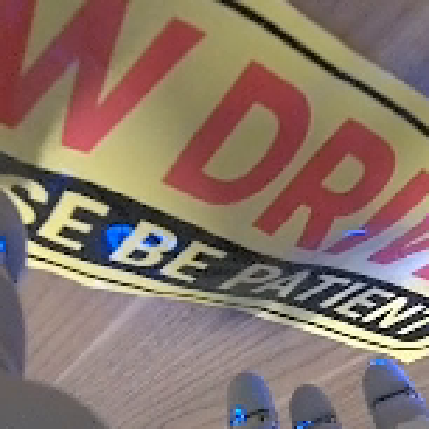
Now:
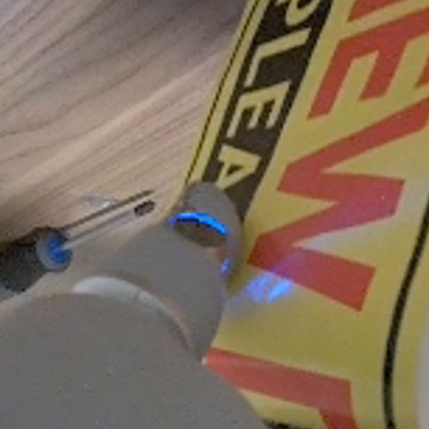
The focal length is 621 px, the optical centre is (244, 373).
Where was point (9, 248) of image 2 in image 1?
out of view
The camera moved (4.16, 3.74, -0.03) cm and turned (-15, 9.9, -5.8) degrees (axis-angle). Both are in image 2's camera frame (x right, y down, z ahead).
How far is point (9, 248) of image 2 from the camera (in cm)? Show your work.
In image 1: out of view, so can't triangulate
Depth ≈ 45.5 cm
